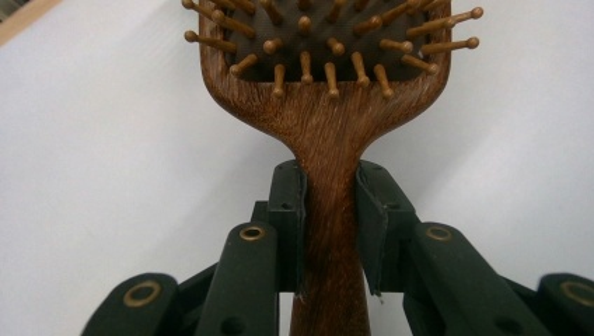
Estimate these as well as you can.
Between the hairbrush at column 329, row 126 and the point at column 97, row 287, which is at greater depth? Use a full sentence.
When the hairbrush at column 329, row 126 and the point at column 97, row 287 are compared by camera distance, the farther is the point at column 97, row 287.
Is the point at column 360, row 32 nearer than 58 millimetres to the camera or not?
No
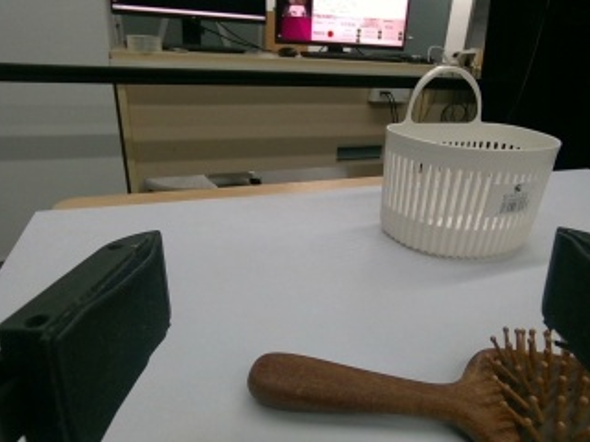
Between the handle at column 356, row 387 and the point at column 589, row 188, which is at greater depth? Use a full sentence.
When the handle at column 356, row 387 and the point at column 589, row 188 are compared by camera distance, the farther is the point at column 589, row 188.
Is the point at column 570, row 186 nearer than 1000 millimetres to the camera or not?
Yes
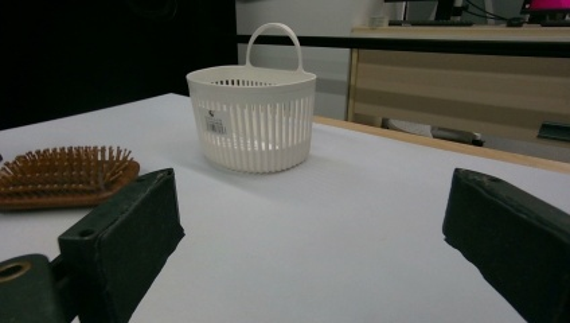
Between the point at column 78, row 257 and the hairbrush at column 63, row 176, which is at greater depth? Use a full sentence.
When the point at column 78, row 257 and the hairbrush at column 63, row 176 are compared by camera distance, the farther is the hairbrush at column 63, row 176.
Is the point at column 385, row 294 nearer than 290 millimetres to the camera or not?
Yes
